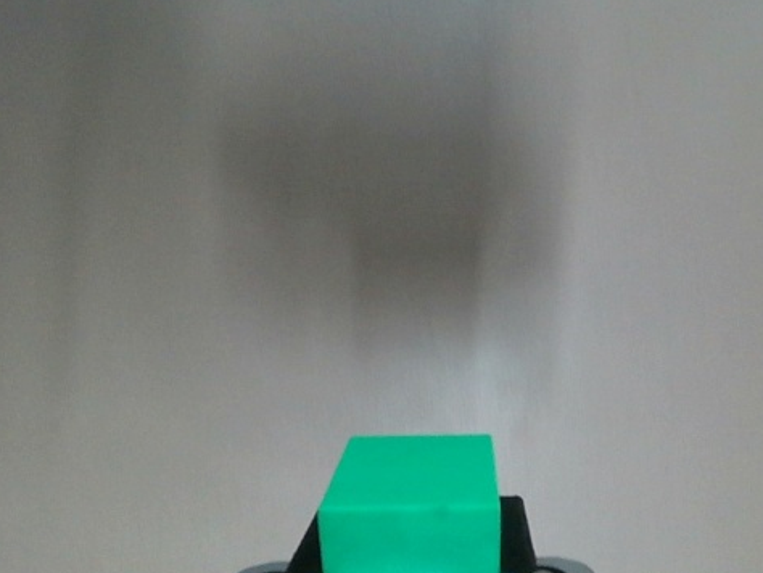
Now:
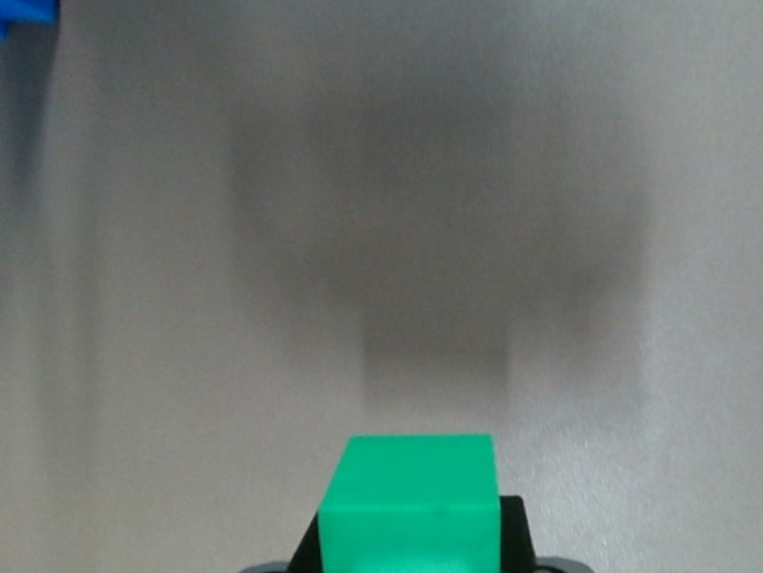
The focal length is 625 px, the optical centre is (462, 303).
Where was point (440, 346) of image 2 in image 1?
[268, 37]
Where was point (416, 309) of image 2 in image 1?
[248, 4]
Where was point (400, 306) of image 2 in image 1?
[234, 0]
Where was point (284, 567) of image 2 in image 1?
on the gripper
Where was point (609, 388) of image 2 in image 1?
[407, 79]
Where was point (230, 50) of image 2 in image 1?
out of view
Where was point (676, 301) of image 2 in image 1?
[463, 9]
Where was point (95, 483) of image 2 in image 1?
out of view
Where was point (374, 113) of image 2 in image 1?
out of view
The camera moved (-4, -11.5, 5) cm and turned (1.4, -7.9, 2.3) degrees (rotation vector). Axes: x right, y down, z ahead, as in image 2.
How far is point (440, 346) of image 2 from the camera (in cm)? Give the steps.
Match in image 1: (268, 37)
Lens distortion: small
Corrected for the turn = (268, 37) rotated by (-1.4, 7.9, -2.3) degrees = (351, 69)
Disparity in y = 69 - 346 = -277 px
Pixels from centre = 69 - 303 = -234 px
Depth = (focal length × move down - pixels from centre × move ahead) / disparity = (625 × (-11.5) - (-234) × 5) / (-277) = (-7187.5 - (-1170)) / (-277) = -6017.5 / (-277) = 21.7 cm
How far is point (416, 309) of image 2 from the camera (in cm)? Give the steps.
Match in image 1: (248, 4)
Lens distortion: small
Corrected for the turn = (248, 4) rotated by (-1.4, 7.9, -2.3) degrees = (331, 40)
Disparity in y = 40 - 309 = -269 px
Pixels from centre = 40 - 303 = -263 px
Depth = (focal length × move down - pixels from centre × move ahead) / disparity = (625 × (-11.5) - (-263) × 5) / (-269) = (-7187.5 - (-1315)) / (-269) = -5872.5 / (-269) = 21.8 cm
